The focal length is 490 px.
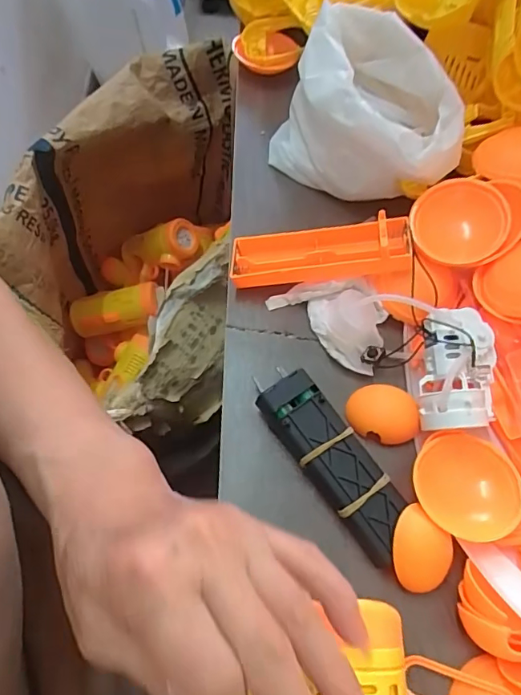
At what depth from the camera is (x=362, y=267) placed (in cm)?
29.9

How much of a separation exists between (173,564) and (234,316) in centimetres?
18.4

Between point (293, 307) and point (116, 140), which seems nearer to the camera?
point (293, 307)

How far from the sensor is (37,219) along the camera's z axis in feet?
1.741

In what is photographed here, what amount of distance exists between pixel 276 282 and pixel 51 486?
176 millimetres

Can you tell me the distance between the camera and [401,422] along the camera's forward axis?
0.925 feet

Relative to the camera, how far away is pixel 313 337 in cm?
31.3

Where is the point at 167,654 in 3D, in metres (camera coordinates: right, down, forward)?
(-0.028, 0.093, 0.146)

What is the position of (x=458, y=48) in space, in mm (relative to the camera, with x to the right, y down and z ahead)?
(143, -215, 360)

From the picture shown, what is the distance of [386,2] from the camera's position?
0.350m

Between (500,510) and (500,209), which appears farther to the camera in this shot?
(500,209)

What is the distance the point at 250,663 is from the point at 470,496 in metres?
0.149

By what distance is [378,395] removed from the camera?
11.37 inches

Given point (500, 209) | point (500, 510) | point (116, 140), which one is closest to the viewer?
point (500, 510)

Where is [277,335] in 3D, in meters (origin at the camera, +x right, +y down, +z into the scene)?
(0.011, -0.008, 0.314)

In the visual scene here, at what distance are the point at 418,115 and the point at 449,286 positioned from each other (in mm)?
134

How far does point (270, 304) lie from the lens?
321mm

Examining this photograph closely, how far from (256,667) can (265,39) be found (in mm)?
449

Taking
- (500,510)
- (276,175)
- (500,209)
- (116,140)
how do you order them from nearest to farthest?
1. (500,510)
2. (500,209)
3. (276,175)
4. (116,140)

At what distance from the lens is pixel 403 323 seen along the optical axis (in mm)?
313

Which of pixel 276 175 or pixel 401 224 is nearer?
pixel 401 224

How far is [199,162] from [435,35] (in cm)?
44.7

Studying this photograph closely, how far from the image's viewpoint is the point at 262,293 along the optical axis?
0.321 meters
